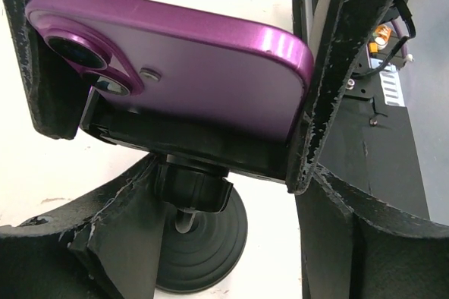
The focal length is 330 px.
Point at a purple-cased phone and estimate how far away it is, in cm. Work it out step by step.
Location: (186, 63)
Opposite edges: (42, 36), (307, 89)
Size in the image = sqrt((307 - 42)^2 + (89 - 36)^2) = 270 px
Real size: about 6.4 cm
Depth = focal length * real size / size in the image = 330 * 6.4 / 270 = 7.8 cm
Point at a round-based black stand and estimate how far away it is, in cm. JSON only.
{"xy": [202, 253], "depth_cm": 28.6}
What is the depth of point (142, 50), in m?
0.077
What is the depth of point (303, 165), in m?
0.092
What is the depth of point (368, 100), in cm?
41.2
